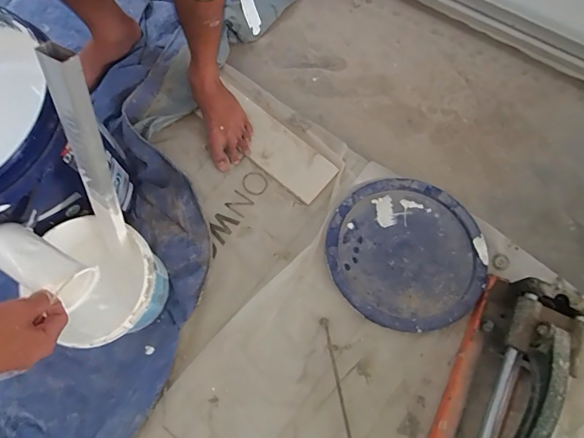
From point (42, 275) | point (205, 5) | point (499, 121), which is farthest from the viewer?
point (499, 121)

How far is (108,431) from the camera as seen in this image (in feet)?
2.142

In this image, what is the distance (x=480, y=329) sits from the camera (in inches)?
28.88

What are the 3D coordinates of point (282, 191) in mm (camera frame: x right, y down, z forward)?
(-22, -59, 820)

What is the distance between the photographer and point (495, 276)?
765 millimetres

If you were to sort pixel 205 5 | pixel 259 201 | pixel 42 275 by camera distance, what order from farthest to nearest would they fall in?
pixel 259 201 > pixel 205 5 > pixel 42 275

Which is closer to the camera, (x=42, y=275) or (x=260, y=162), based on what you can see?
(x=42, y=275)

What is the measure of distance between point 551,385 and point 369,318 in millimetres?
276

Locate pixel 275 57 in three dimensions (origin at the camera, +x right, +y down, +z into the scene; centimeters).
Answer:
(-4.4, -40.8, 96.6)

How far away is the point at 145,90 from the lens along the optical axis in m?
0.854

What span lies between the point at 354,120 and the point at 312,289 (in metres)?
0.422

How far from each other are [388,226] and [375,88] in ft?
1.207

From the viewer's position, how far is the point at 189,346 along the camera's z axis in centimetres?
72.8

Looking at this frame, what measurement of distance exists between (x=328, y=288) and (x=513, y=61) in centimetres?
72.4

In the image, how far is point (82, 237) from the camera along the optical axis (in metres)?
0.610

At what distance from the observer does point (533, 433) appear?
583 mm

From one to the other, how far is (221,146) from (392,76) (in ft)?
1.538

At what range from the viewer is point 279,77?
0.959 meters

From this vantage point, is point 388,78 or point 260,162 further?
point 388,78

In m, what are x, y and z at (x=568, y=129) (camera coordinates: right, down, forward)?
(0.636, -0.208, 0.950)

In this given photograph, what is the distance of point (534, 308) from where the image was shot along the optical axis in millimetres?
672

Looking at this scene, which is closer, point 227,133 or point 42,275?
point 42,275

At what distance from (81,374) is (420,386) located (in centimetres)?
63.4
